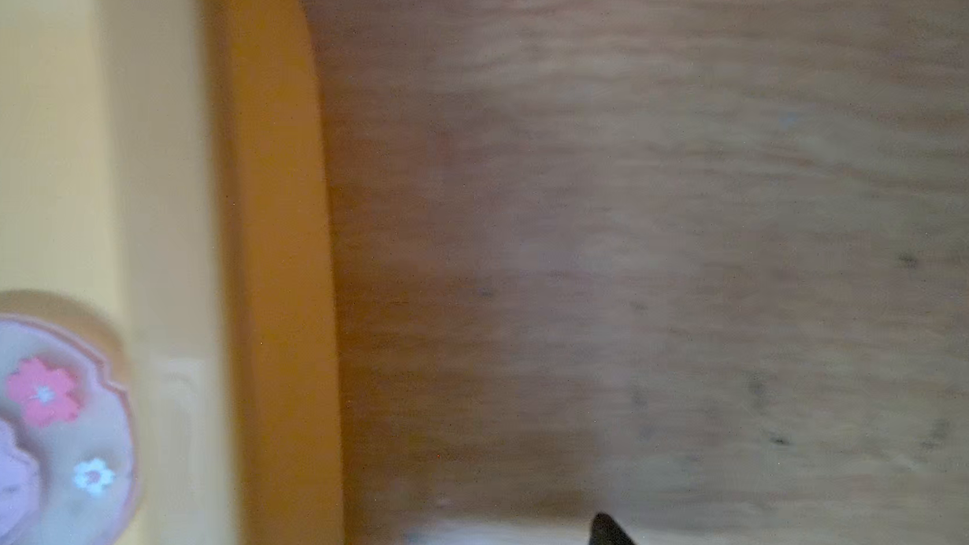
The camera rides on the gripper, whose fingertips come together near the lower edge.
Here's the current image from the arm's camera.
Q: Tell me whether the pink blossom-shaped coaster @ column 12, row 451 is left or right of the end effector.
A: left
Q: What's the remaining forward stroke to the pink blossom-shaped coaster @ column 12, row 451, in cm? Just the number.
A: 1.2
